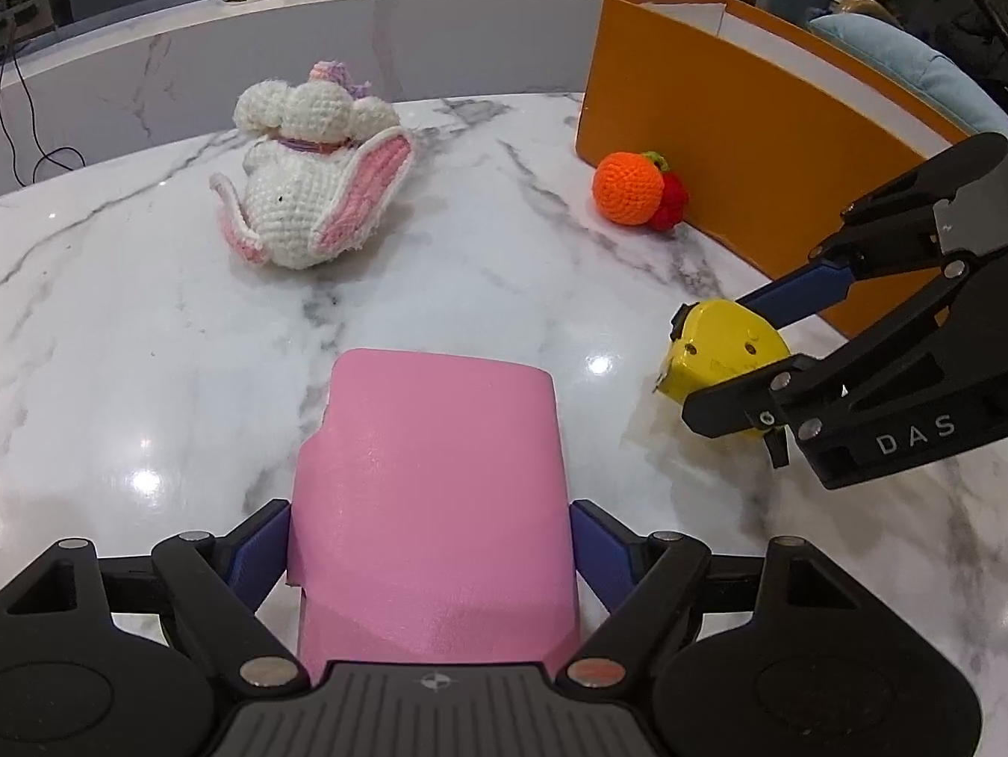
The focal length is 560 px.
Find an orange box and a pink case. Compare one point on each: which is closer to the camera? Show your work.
Orange box: pixel (755, 124), depth ≈ 24.0 cm
Pink case: pixel (434, 505), depth ≈ 13.7 cm
Depths: 13.7 < 24.0
Answer: pink case
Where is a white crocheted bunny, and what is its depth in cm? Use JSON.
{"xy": [307, 184], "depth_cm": 24.0}
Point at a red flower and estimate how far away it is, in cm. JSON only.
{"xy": [671, 203], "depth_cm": 28.2}
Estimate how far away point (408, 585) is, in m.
0.124
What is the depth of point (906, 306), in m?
0.105
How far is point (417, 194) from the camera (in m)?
0.315
